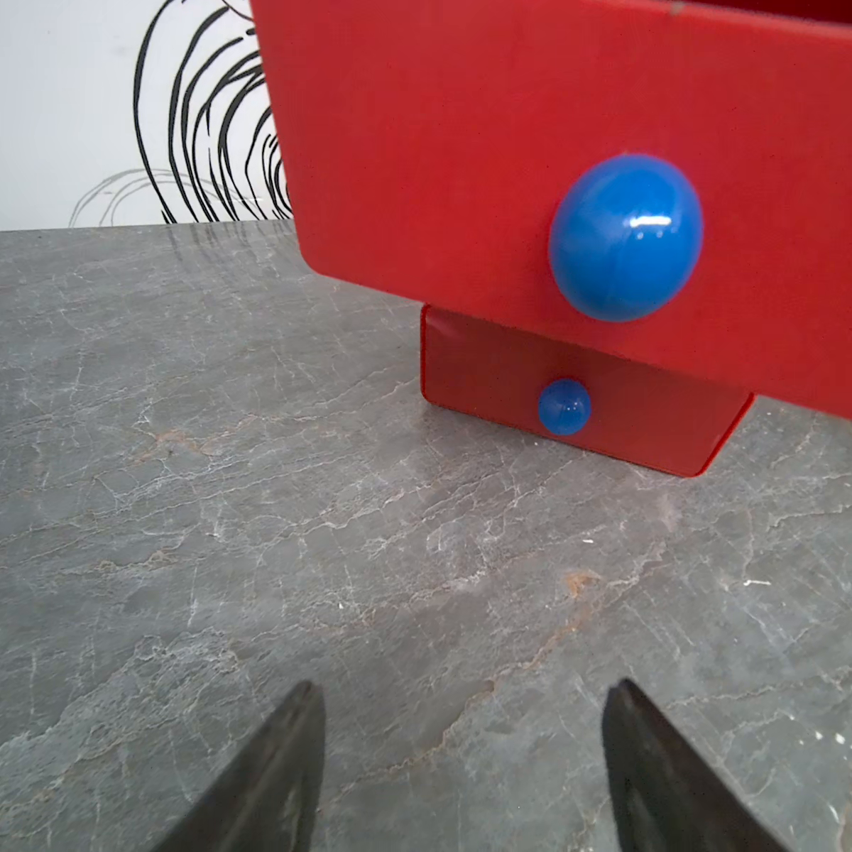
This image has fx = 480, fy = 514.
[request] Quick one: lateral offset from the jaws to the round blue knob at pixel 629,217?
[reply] 0.032 metres to the right, approximately.
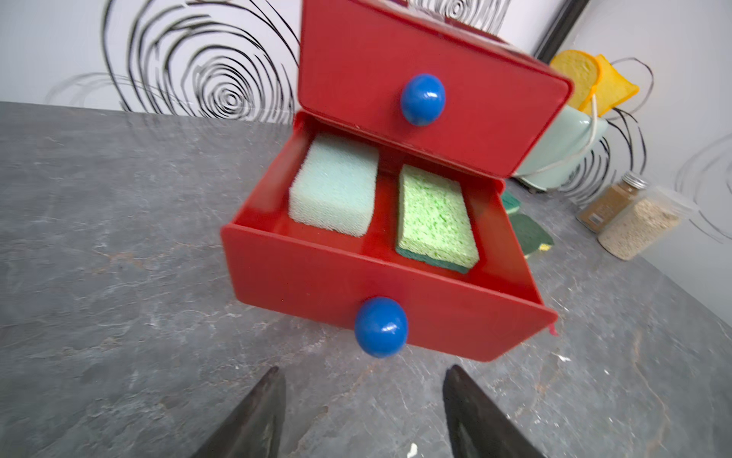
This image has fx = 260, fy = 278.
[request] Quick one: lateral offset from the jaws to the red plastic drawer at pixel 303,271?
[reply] 0.033 metres to the left, approximately.
